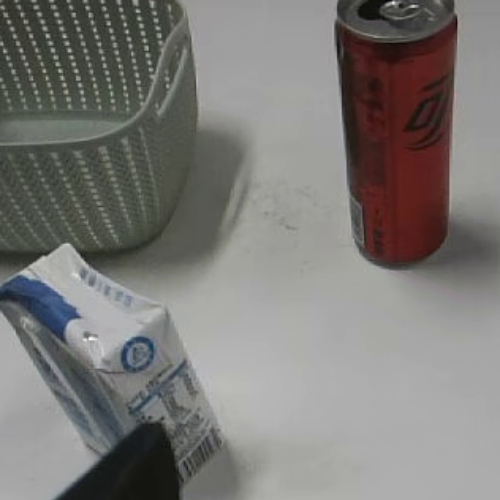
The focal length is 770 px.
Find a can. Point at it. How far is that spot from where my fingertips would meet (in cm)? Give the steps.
Where the fingertips would meet: at (359, 483), depth: about 12.1 cm
Can: at (397, 26), depth: about 32.4 cm
Ahead = object depth - fingertip depth = 32.4 - 12.1 = 20.3 cm
Right of the fingertips: about 1.4 cm
Down from the fingertips: about -14.8 cm
Total distance = sqrt(ahead^2 + right^2 + down^2) = sqrt(20.3^2 + 1.4^2 + (-14.8)^2) = 25.2 cm
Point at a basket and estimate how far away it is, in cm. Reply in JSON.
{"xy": [21, 113], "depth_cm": 53.5}
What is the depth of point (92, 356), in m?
0.263
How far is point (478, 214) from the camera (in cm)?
44.8
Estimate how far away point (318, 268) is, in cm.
42.7
